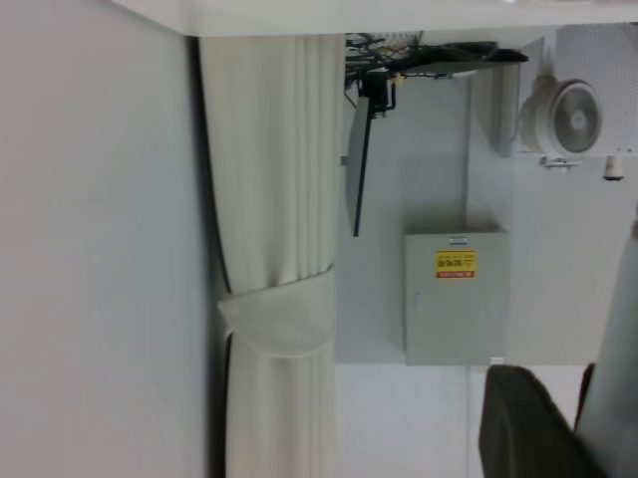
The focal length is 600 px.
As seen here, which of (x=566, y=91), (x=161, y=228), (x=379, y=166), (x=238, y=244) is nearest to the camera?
(x=161, y=228)

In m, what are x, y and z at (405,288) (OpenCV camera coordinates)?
(0.507, 0.245, 3.352)

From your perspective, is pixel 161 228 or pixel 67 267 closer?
pixel 67 267

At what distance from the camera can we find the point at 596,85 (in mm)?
2764

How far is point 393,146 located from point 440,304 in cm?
89.8

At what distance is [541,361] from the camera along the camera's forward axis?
3.33 meters

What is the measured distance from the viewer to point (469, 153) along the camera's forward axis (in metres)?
3.21

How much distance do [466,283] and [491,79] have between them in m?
1.08

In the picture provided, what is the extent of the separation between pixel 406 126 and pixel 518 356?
1.40 m

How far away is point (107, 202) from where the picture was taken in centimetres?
49.8

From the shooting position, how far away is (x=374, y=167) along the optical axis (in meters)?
3.29

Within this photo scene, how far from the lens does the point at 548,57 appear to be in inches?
109.30

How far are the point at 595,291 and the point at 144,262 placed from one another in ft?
10.33

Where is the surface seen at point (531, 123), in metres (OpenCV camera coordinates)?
(0.989, -0.545, 2.768)

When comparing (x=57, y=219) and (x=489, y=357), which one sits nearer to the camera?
(x=57, y=219)

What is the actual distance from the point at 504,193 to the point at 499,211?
98 millimetres

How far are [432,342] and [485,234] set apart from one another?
26.13 inches

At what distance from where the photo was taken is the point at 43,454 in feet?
1.37

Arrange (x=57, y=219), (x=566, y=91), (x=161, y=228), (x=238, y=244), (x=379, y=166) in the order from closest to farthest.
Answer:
(x=57, y=219) → (x=161, y=228) → (x=238, y=244) → (x=566, y=91) → (x=379, y=166)

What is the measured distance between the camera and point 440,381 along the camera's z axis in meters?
3.41

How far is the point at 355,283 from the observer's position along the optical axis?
339.5 centimetres

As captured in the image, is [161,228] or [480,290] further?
[480,290]

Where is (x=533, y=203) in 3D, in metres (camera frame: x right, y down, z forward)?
(1.161, -0.214, 3.216)
